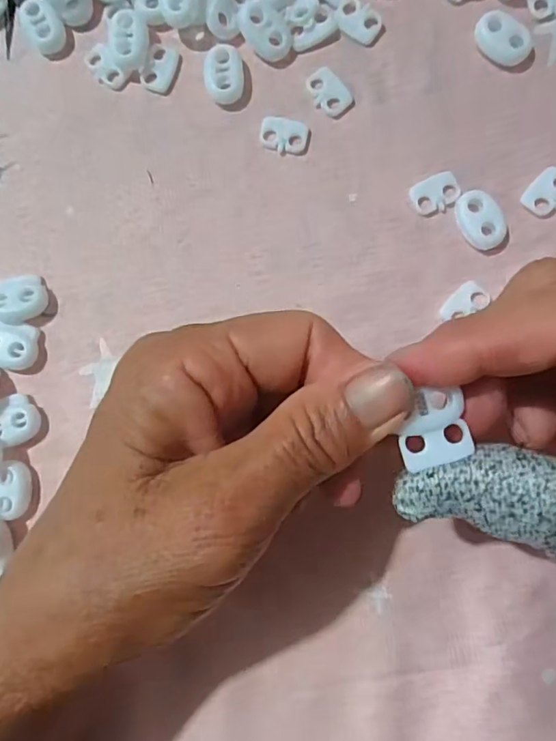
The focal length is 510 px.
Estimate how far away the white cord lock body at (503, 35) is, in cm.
19.1
